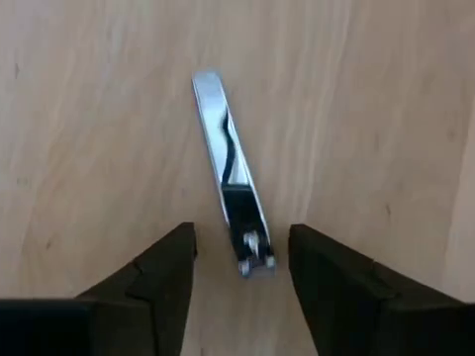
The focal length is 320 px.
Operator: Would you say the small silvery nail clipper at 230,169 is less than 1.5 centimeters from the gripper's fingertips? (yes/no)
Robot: No.
